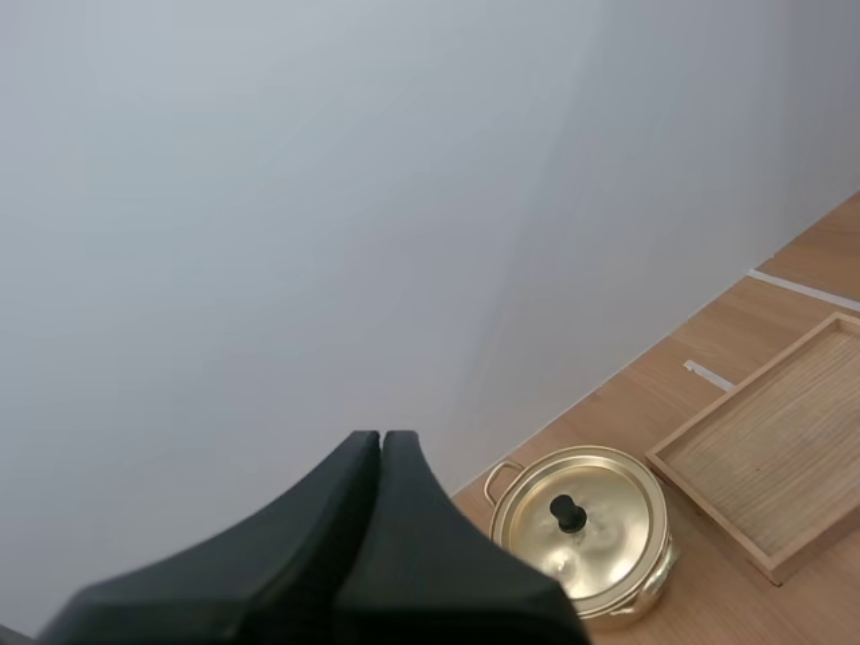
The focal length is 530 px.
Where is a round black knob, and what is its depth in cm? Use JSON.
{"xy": [571, 516], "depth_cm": 47.1}
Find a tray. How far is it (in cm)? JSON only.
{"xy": [766, 460], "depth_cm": 49.3}
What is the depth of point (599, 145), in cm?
55.9
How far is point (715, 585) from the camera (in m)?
0.449
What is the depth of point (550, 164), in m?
0.549
